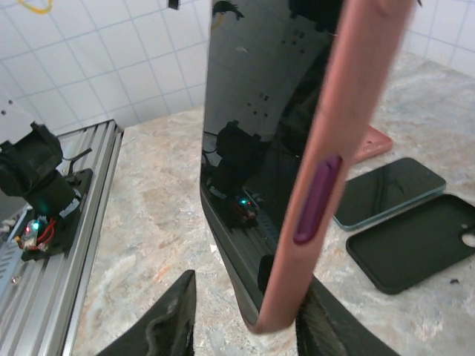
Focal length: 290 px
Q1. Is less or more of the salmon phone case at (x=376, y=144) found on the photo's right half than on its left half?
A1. more

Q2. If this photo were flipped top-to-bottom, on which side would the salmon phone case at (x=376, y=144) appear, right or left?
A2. right

